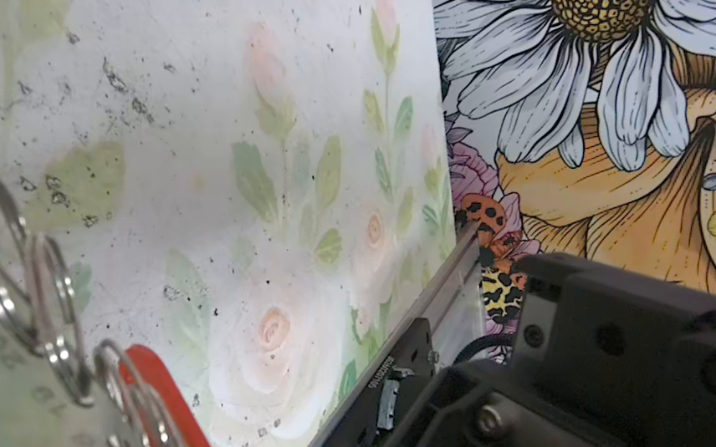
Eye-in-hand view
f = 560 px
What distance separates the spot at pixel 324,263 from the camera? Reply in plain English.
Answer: From the lens, the spot at pixel 324,263 is about 0.368 m away.
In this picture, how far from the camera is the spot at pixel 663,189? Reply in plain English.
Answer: Measured from the camera, the spot at pixel 663,189 is 0.633 m away.
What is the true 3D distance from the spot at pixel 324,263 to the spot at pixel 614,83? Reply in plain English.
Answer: The Euclidean distance from the spot at pixel 324,263 to the spot at pixel 614,83 measures 0.390 m.
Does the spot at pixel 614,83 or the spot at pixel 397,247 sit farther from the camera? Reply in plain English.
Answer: Measured from the camera, the farther of the spot at pixel 614,83 and the spot at pixel 397,247 is the spot at pixel 614,83.
